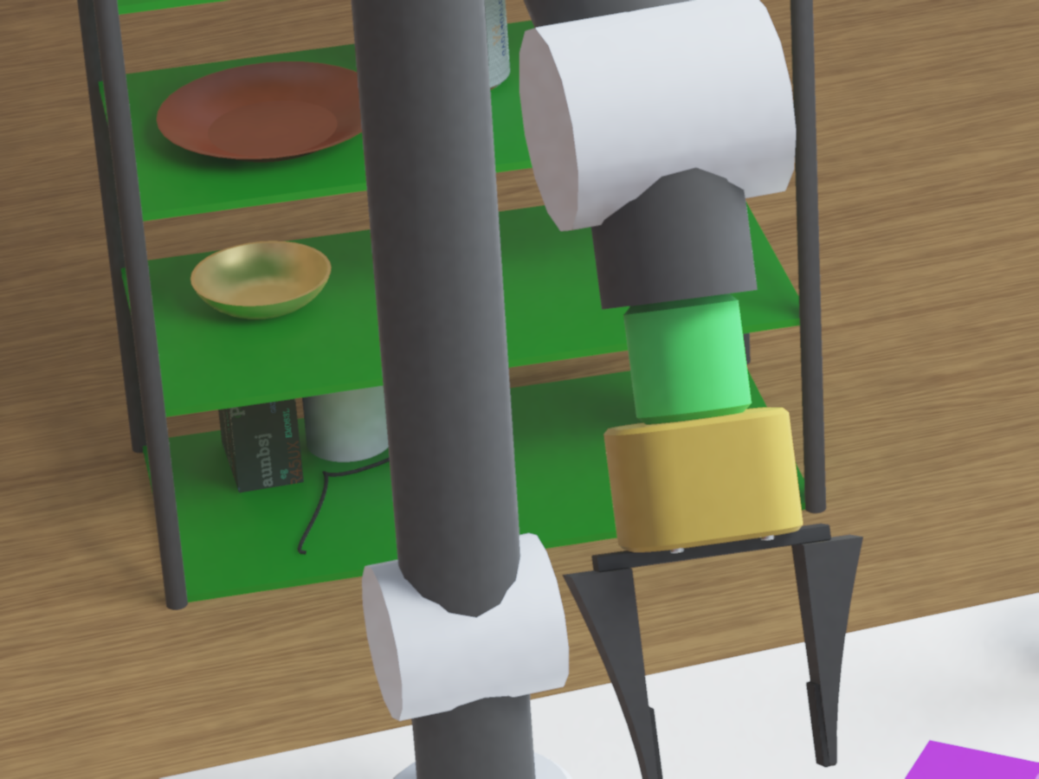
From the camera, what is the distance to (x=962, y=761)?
6.415ft

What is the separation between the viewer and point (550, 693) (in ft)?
11.24

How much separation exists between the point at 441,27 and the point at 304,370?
1.79 meters

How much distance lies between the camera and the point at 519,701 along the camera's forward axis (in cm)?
195.1

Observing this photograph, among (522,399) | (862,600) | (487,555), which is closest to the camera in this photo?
(487,555)

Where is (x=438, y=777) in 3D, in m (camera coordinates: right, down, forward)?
(-0.039, 0.189, 1.962)

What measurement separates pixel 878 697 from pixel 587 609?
672 millimetres

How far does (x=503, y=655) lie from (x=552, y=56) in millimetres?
531

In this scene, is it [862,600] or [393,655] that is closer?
[393,655]

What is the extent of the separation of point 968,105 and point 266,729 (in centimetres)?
135.7

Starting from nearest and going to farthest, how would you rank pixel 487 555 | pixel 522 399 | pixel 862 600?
1. pixel 487 555
2. pixel 862 600
3. pixel 522 399

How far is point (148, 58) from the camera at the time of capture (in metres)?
4.64

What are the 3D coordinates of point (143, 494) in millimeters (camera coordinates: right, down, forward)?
(-352, 98, 3764)

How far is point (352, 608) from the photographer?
3.57 m

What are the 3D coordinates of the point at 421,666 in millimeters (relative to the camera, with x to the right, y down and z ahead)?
(-47, 131, 1907)

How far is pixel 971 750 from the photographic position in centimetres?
196.3

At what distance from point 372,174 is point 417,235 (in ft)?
0.11

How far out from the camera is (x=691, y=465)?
145.7 centimetres

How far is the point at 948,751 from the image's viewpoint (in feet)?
6.44

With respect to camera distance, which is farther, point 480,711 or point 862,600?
point 862,600

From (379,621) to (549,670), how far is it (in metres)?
0.09

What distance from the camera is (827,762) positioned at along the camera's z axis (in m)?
1.49

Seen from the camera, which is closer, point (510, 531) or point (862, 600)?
point (510, 531)
